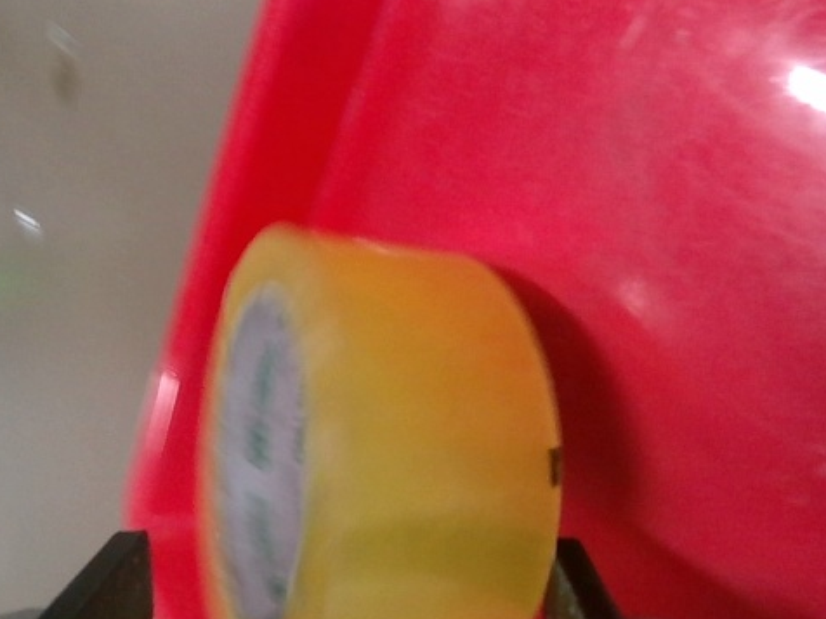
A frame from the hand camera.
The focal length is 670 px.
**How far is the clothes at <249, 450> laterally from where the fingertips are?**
The camera can't see the clothes from here.

